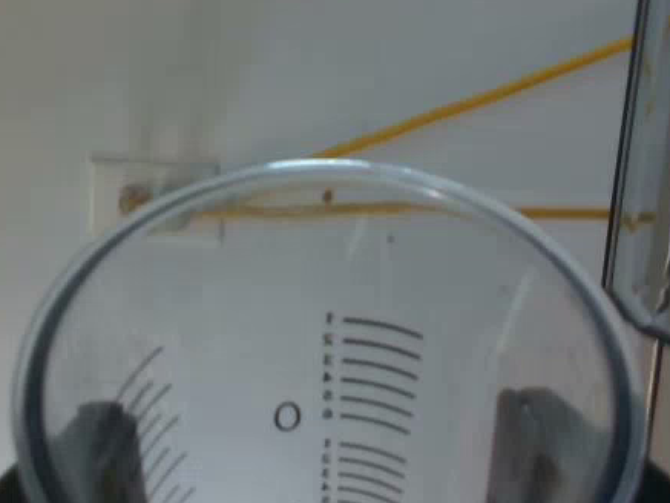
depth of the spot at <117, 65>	85 centimeters
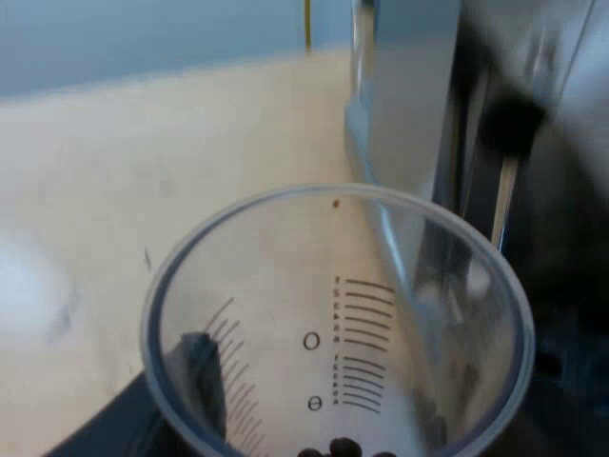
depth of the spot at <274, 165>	47 centimeters
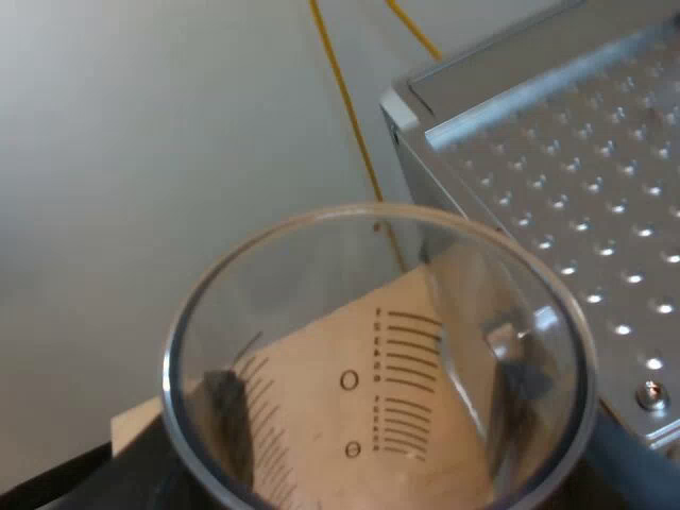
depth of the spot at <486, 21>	106 centimeters
